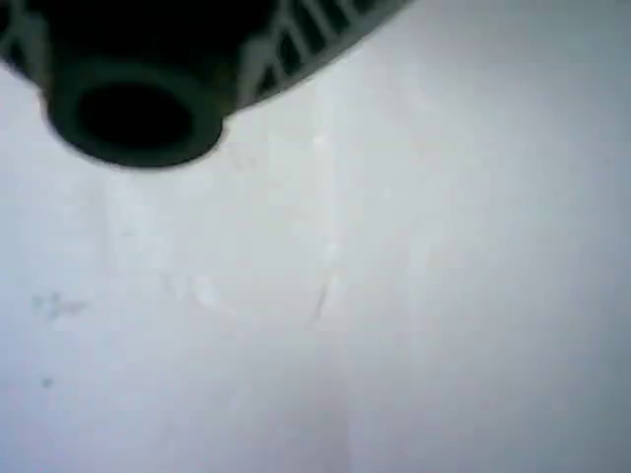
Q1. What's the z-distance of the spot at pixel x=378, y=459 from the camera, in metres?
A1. 0.255 m.

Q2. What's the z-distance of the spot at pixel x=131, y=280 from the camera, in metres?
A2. 0.228 m.

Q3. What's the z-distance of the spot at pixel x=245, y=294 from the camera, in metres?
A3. 0.233 m.

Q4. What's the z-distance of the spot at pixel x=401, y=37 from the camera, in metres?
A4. 0.211 m.

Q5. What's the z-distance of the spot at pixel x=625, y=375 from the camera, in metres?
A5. 0.252 m.

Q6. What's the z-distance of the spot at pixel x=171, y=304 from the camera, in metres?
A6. 0.232 m.

